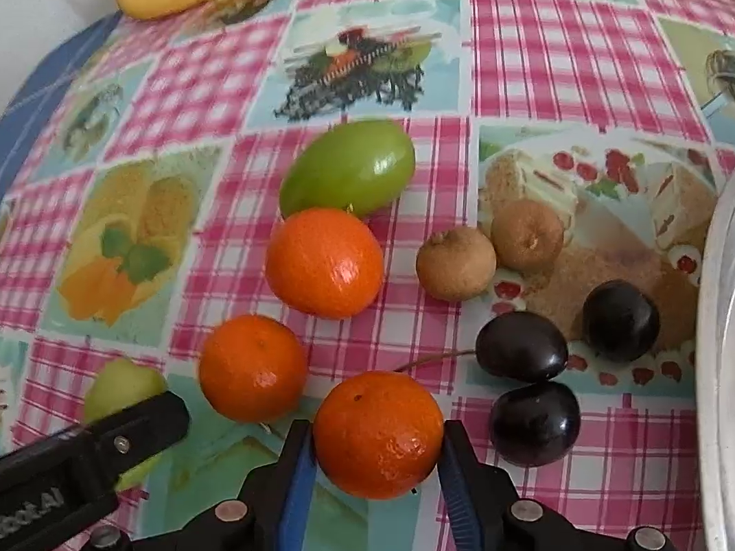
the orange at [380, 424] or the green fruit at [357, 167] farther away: the green fruit
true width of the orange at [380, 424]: 3.5cm
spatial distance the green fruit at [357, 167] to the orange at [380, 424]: 8.9cm
